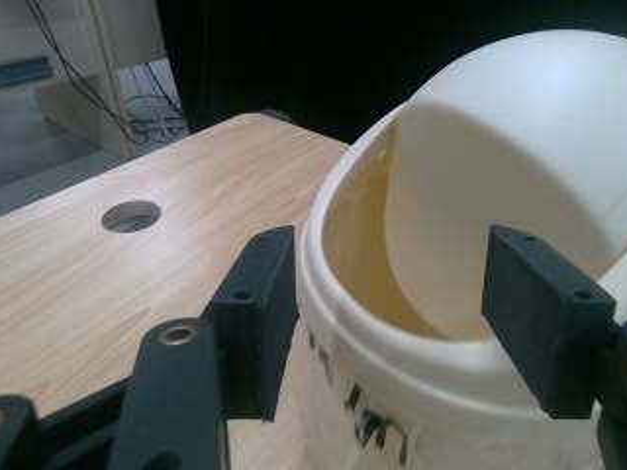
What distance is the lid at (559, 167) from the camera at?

10.8 centimeters

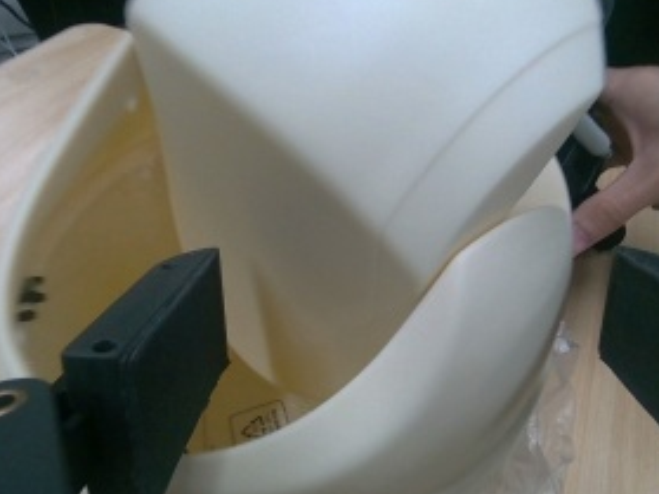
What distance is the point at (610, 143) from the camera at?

24.2 centimeters

